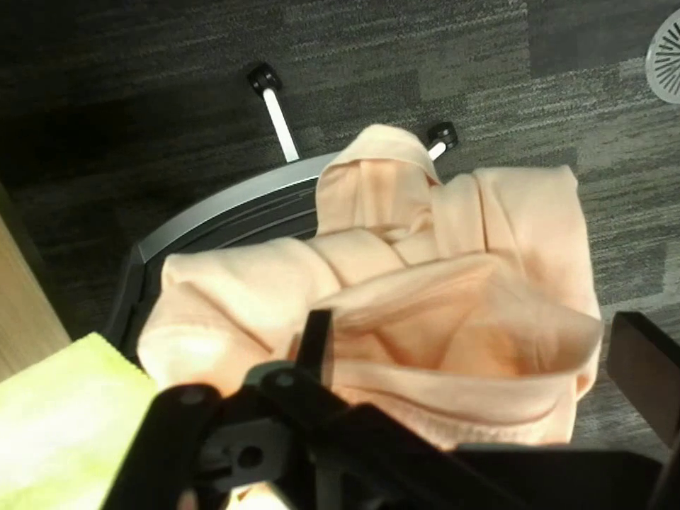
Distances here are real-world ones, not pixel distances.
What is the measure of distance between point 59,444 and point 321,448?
143 millimetres

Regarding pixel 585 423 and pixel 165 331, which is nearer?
pixel 165 331

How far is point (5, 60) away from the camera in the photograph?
46.53 inches

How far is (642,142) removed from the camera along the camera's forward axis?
1.306 meters

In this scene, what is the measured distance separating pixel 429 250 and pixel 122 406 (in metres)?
0.126

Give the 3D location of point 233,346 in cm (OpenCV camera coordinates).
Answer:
(-3.5, 3.0, 17.4)

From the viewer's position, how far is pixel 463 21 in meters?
1.163

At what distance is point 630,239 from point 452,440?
1505 mm

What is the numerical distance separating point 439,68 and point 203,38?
533mm

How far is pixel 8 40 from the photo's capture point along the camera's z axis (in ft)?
3.816

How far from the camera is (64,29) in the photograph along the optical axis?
3.785ft

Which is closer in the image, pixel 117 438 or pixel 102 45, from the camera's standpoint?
pixel 117 438

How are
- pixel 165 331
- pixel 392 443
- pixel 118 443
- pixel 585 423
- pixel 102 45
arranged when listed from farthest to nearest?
1. pixel 585 423
2. pixel 102 45
3. pixel 118 443
4. pixel 165 331
5. pixel 392 443

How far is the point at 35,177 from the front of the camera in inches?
51.00

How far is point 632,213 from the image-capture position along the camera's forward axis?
1394 millimetres

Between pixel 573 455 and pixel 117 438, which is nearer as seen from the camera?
pixel 573 455

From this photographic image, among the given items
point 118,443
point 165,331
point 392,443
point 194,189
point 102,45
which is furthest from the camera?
point 194,189

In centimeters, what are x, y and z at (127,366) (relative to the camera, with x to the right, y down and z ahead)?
(-8.0, 4.3, 20.4)

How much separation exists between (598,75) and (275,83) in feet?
2.545

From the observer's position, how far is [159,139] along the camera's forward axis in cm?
125.9

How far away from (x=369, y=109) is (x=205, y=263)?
1.116 metres

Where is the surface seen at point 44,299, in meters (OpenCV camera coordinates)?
(-0.317, 0.049, 0.584)

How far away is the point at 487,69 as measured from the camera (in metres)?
1.211
